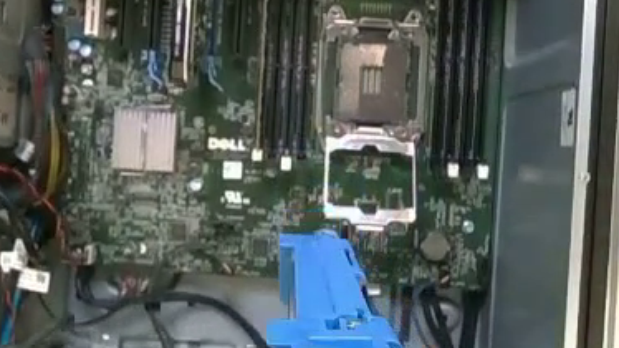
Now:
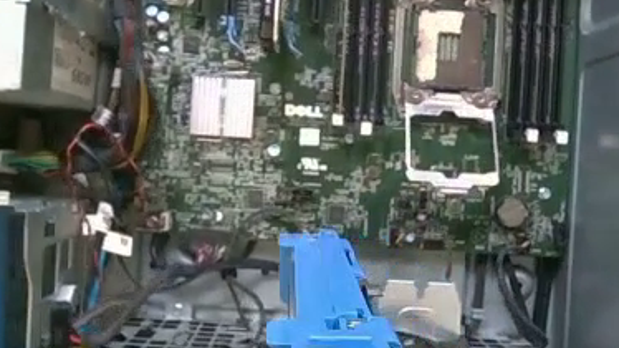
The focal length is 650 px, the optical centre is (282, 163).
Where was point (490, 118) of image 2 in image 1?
[411, 152]
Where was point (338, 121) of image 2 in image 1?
[257, 157]
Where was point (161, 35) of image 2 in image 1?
[85, 69]
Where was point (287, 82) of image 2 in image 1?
[210, 115]
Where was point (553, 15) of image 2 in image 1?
[477, 48]
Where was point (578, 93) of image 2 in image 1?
[501, 127]
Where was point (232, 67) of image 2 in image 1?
[156, 100]
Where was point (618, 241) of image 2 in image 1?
[527, 281]
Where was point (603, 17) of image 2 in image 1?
[524, 51]
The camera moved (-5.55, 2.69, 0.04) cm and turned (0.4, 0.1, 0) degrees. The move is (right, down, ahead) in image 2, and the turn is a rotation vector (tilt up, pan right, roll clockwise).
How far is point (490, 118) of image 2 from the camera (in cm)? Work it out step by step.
Same point in image 1: (411, 152)
Lens distortion: small
Corrected for the turn = (411, 152) rotated by (-0.4, -0.1, 0) degrees = (410, 157)
Parallax in x = 410 - 490 = -80 px
Pixels from centre = 410 - 282 = 128 px
Depth = (focal length * move right - pixels from centre * move ahead) / parallax = (650 * (-5.55) - 128 * 0.04) / (-80) = (-3607.5 - 5.12) / (-80) = -3612.62 / (-80) = 45.2 cm
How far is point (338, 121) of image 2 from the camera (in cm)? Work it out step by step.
Same point in image 1: (257, 157)
Lens distortion: small
Corrected for the turn = (257, 157) rotated by (-0.4, -0.1, 0) degrees = (256, 162)
Parallax in x = 256 - 338 = -82 px
Pixels from centre = 256 - 282 = -26 px
Depth = (focal length * move right - pixels from centre * move ahead) / parallax = (650 * (-5.55) - (-26) * 0.04) / (-82) = (-3607.5 - (-1.04)) / (-82) = -3606.46 / (-82) = 44.0 cm
